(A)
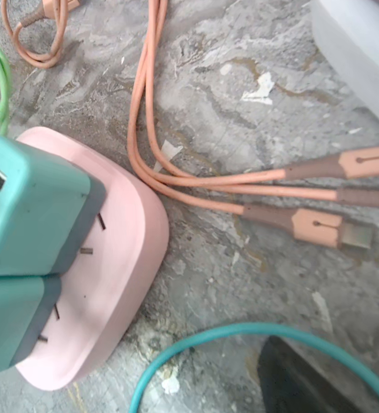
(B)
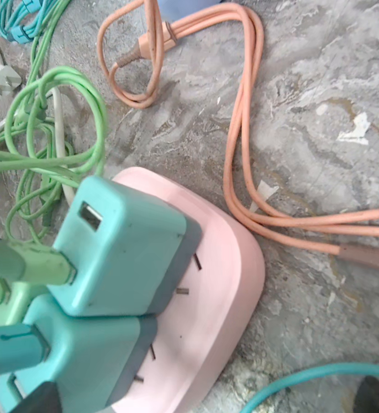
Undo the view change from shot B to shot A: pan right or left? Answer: left
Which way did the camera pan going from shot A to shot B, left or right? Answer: left
